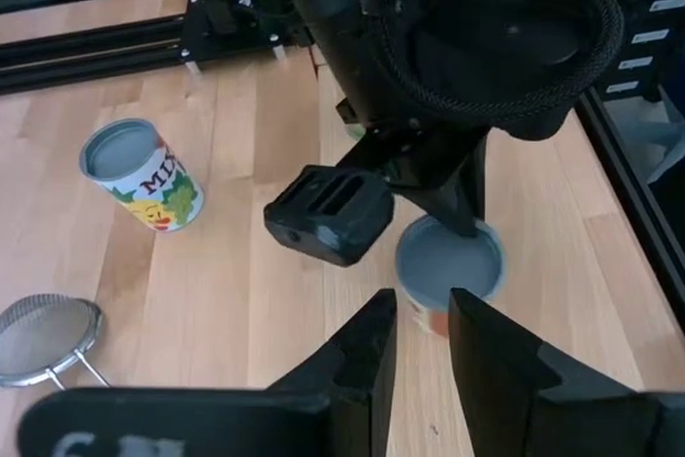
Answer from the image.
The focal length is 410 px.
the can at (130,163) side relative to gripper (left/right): left
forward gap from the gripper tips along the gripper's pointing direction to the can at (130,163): 23 cm
